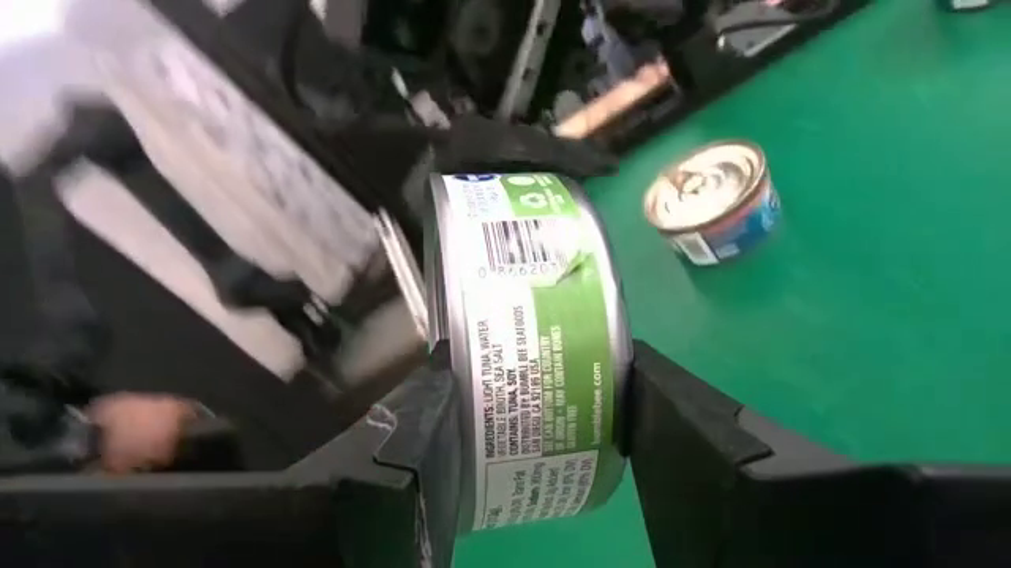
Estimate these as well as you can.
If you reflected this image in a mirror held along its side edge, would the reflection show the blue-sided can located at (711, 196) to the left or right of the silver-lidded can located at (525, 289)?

Left.

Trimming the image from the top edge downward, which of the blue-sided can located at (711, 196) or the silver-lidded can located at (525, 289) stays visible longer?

The silver-lidded can.

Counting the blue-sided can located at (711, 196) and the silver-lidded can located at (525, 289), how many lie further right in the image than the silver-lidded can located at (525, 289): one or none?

One.

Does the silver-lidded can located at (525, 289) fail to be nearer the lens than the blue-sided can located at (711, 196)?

No.

